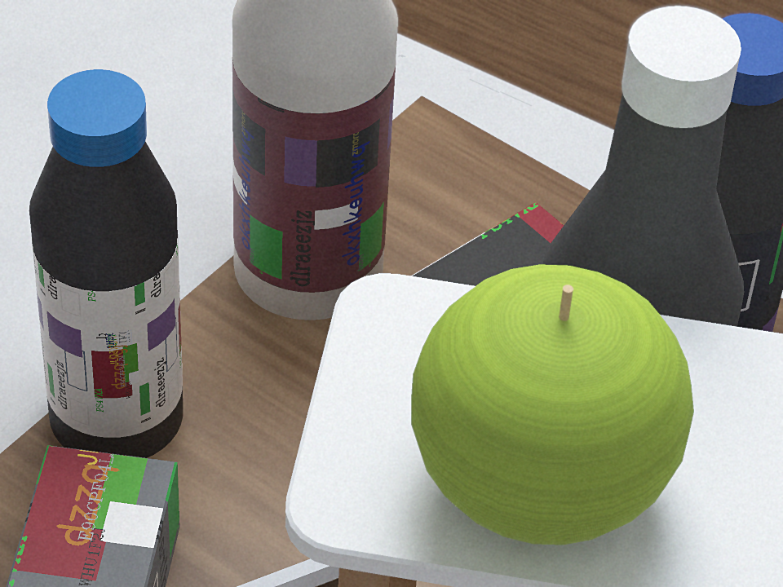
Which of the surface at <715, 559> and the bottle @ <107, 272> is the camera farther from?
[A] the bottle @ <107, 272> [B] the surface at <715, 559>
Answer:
A
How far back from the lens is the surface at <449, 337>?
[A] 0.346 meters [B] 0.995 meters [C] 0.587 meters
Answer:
C
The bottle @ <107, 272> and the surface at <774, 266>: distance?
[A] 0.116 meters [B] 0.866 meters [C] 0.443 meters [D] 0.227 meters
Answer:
D
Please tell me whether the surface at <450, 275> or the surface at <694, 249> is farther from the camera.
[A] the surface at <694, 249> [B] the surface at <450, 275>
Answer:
B
